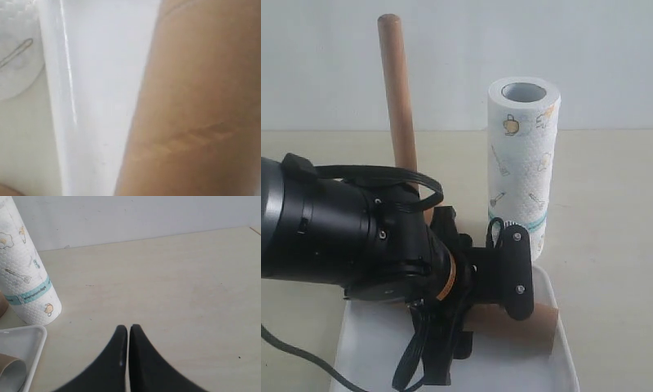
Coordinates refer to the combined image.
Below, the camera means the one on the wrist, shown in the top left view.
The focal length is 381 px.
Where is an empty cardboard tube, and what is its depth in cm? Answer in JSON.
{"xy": [204, 158], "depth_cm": 11.2}
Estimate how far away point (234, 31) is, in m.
0.104
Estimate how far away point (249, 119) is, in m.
0.111
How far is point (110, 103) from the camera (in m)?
0.180
